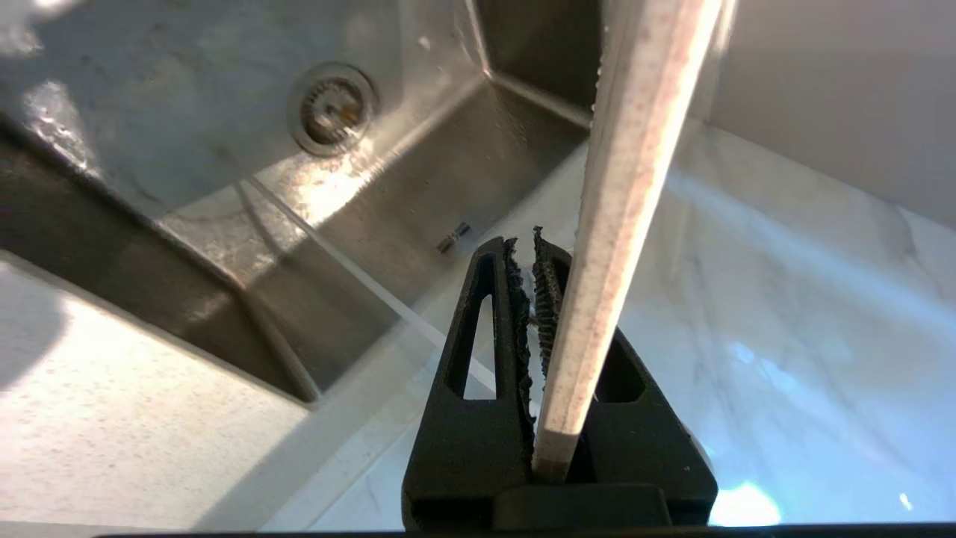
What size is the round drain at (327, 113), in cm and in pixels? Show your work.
Real size: about 11.7 cm
Opposite edges: (308, 152), (351, 66)
Size in the image = sqrt((351 - 308)^2 + (152 - 66)^2) = 96 px
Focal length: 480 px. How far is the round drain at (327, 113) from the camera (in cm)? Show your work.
Distance = focal length * real size / size in the image = 480 * 11.7 / 96 = 58.5 cm
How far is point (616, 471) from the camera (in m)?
0.07
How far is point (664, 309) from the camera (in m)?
0.64
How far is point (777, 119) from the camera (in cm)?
70.3
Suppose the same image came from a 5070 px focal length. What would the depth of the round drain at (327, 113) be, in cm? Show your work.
Distance = focal length * real size / size in the image = 5070 * 11.7 / 96 = 617.9 cm
